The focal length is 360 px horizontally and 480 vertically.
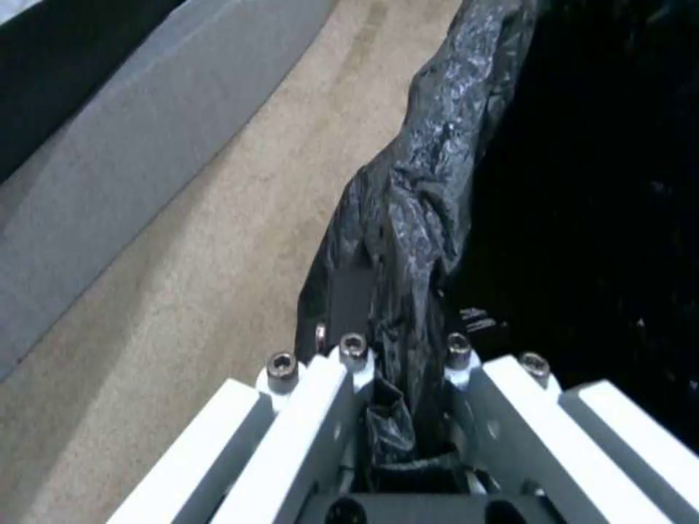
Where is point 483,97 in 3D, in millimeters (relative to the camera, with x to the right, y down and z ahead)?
(46, -43, 123)

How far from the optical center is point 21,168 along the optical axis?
363 mm

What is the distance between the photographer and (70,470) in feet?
1.310

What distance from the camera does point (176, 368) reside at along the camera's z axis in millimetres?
458

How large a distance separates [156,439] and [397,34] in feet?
2.542

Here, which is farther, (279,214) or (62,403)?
(279,214)

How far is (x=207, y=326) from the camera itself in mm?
487

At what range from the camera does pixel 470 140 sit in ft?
0.387

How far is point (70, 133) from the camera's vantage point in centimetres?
39.7

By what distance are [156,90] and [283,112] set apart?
0.845 feet

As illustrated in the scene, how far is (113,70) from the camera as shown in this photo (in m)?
0.424

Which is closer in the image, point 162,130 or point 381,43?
point 162,130

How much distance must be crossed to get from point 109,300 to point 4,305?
11.1 centimetres

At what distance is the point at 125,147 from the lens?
46.4 cm

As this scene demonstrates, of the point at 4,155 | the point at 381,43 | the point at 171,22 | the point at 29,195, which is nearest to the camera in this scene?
the point at 4,155

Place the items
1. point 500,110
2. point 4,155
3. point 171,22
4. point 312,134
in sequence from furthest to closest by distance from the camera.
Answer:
point 312,134 > point 171,22 > point 4,155 > point 500,110

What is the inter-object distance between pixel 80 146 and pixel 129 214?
11.0cm

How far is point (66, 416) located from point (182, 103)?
1.124 feet

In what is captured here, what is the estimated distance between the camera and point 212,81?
0.556m

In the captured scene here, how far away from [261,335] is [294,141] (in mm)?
298

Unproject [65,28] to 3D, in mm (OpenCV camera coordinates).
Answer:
(-287, -176, 355)

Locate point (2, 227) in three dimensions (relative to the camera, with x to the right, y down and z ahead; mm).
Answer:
(-363, -26, 367)

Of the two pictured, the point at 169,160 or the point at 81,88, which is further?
the point at 169,160
